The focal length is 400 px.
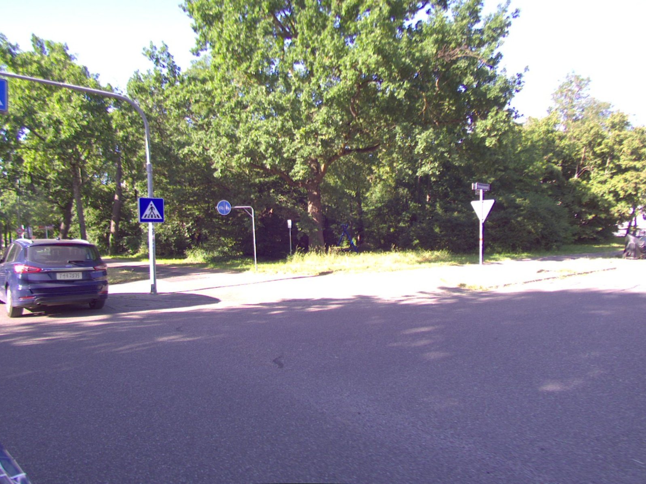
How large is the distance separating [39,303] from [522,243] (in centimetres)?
2820

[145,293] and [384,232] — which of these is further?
[384,232]

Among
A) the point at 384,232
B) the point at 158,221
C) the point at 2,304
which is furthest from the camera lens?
the point at 384,232

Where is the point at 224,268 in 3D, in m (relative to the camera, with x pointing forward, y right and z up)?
(20.52, -5.10, -1.30)

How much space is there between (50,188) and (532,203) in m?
36.7

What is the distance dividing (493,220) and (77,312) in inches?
1049

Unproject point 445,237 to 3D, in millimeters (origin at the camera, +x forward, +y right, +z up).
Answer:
(29220, 8675, 299)

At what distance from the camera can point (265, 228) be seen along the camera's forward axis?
1086 inches

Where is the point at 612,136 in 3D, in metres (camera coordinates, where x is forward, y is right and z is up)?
(37.07, 25.68, 9.15)

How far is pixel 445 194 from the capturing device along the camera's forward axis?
118 feet

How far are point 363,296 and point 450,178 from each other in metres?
25.2

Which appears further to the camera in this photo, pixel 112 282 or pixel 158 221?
pixel 158 221

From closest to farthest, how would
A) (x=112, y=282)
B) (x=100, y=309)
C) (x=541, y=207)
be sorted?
1. (x=112, y=282)
2. (x=100, y=309)
3. (x=541, y=207)

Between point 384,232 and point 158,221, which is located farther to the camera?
point 384,232

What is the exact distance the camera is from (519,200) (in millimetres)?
28645

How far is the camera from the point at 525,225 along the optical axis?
27.9 m

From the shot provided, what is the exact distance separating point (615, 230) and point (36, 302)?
1983 inches

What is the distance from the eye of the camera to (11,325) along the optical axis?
7.38 meters

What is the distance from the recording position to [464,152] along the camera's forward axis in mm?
21488

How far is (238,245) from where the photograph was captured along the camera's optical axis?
26376mm

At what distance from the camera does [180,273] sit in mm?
18981

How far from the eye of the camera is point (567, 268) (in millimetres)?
18254

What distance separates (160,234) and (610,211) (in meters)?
41.3
